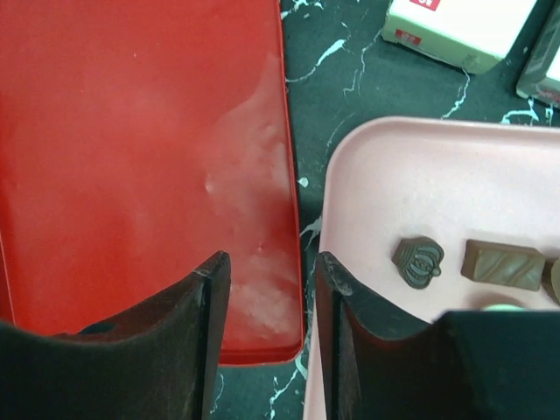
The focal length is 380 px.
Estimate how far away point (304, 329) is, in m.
0.225
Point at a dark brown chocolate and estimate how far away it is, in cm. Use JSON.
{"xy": [501, 264], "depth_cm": 18.9}
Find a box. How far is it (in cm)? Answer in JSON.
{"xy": [460, 31], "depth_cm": 16.2}
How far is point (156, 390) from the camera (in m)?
0.065
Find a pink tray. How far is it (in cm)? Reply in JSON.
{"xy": [451, 181], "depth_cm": 20.1}
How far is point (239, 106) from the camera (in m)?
0.215
